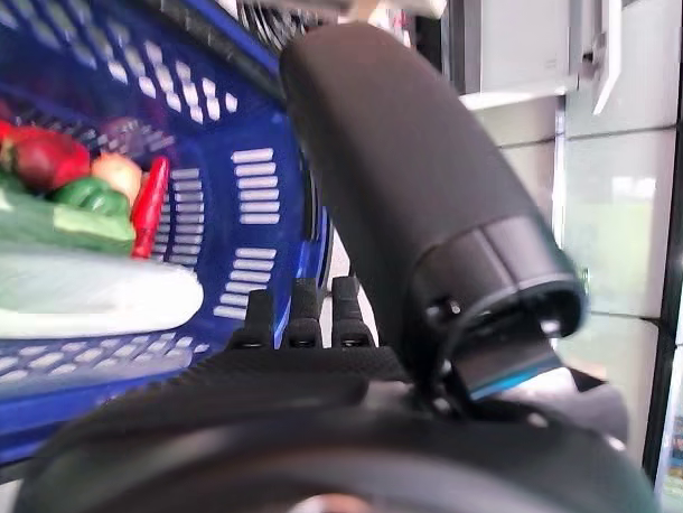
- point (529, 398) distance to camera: 5.3cm
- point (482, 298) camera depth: 4.8cm
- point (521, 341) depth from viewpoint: 5.4cm
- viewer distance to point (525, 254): 4.9cm
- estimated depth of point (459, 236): 5.1cm
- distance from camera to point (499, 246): 5.0cm
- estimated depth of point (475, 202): 5.3cm
